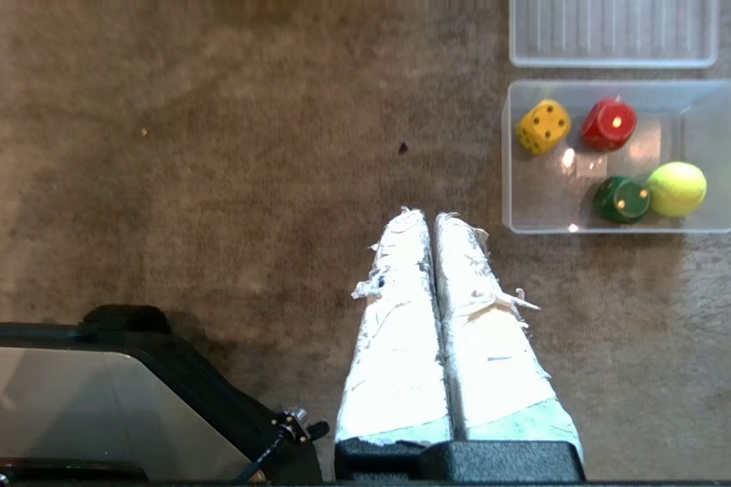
**Give the position of the tennis ball in the camera frame (x right, y down, z forward), in centimeters.**
(35.3, -9.1, 54.8)

